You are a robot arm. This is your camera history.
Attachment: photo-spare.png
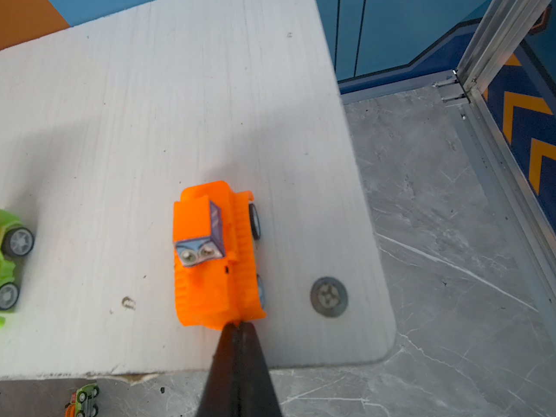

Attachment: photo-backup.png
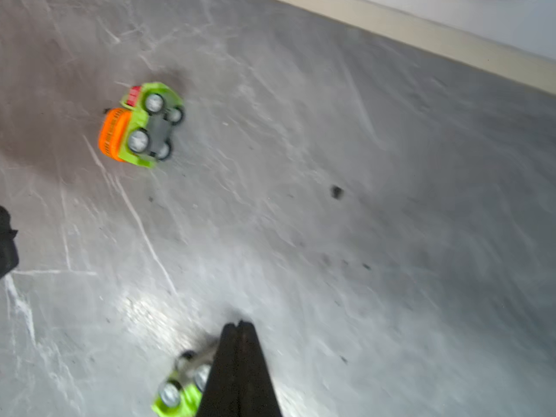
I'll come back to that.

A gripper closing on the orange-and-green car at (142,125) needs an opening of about 4.1 cm.
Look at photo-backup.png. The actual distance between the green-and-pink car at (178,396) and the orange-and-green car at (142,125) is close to 13.4 cm.
